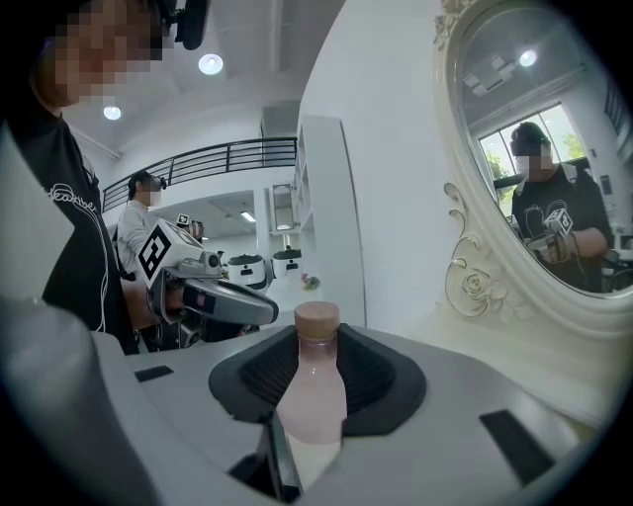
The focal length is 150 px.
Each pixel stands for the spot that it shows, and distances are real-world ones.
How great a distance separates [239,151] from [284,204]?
2.36 m

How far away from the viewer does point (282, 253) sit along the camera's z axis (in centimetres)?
212.9

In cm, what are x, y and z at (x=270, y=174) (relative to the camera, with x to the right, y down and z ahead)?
(-92.7, -154.7, 270.3)

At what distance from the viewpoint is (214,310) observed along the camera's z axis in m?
0.13

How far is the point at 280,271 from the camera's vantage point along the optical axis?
2.00m

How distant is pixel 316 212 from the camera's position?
0.76 metres

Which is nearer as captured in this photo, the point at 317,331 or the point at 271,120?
the point at 317,331

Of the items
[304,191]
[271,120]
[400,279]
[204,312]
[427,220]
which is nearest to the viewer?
[204,312]

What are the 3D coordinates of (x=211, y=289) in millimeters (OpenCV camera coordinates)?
(-114, 40, 139)

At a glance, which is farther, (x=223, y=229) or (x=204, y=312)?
(x=223, y=229)

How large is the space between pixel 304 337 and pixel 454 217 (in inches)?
15.85

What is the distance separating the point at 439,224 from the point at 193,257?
0.54m

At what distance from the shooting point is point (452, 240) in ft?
1.00

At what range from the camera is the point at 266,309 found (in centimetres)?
15.1

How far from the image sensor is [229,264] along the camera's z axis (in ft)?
6.18

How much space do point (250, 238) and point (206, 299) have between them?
522.6 cm

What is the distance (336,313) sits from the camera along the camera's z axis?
3.93 inches
